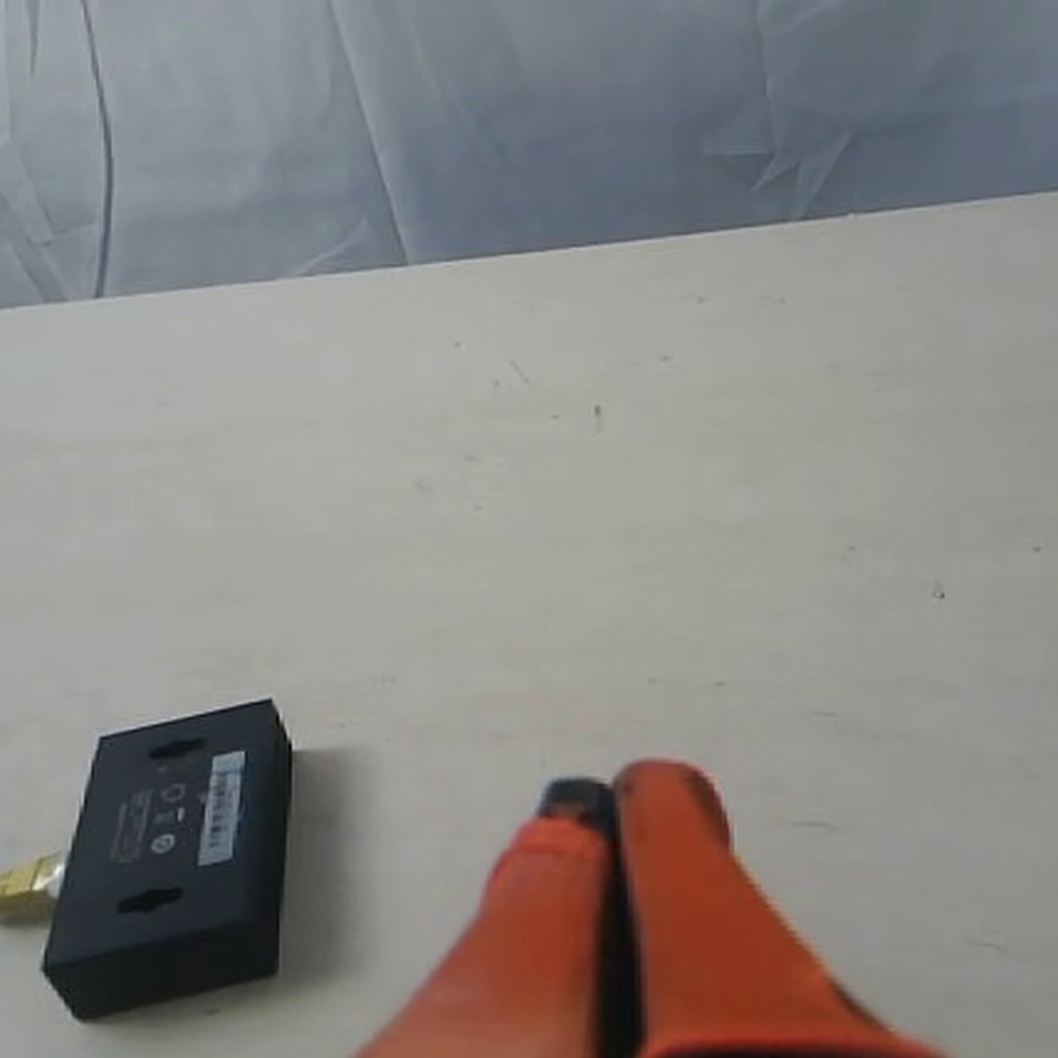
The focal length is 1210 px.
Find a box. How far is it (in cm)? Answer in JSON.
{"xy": [176, 849], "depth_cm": 33.1}
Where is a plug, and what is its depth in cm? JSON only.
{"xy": [18, 883], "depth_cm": 34.7}
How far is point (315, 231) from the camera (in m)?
0.84
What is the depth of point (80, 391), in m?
0.63
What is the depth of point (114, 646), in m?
0.45
